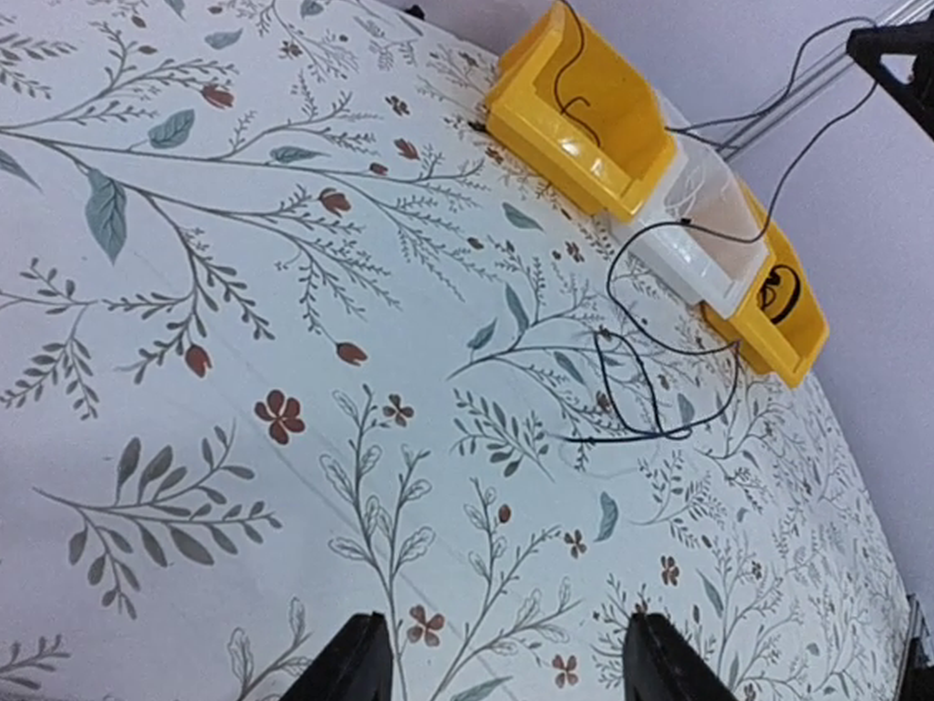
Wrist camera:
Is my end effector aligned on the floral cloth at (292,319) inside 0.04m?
nope

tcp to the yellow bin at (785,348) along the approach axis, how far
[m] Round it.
0.35m in the pointing direction.

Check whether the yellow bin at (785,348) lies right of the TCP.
yep

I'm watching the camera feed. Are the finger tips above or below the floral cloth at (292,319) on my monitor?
The finger tips appear below the floral cloth at (292,319) in the image.

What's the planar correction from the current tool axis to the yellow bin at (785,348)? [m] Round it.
Move 0.24m right and 0.10m down.

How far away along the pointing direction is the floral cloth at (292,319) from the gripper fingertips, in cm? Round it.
Estimated 11cm.

